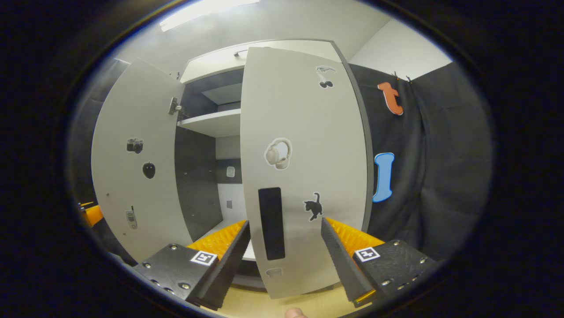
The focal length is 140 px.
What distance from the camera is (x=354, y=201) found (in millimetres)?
266

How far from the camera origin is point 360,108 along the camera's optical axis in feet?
0.885

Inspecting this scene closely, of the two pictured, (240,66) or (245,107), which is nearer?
(245,107)

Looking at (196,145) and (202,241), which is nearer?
(202,241)

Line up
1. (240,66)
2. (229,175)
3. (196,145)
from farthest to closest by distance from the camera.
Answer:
(229,175)
(196,145)
(240,66)

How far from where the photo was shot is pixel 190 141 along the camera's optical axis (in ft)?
1.297

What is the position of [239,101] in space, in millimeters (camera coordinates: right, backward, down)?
(-202, -575, -313)

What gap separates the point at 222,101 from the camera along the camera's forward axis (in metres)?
0.547

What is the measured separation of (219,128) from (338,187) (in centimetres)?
41.8

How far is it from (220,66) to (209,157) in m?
0.398

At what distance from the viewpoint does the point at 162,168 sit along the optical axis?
261 millimetres

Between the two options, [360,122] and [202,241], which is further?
[360,122]

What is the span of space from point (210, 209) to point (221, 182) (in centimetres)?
15.2

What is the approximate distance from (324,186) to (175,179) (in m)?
0.384

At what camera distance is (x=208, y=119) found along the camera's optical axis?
1.100ft

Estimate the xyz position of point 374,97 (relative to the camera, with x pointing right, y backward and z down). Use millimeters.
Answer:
(539, -622, -430)

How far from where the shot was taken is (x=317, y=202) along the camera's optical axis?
0.832 ft

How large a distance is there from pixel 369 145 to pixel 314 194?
0.566 ft

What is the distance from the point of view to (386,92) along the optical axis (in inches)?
24.40

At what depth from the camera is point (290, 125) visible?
24.4 cm

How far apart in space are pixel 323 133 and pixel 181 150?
0.396 meters

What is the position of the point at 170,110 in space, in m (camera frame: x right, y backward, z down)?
(-0.310, -0.273, -0.160)

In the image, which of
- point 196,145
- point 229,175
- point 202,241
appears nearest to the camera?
point 202,241
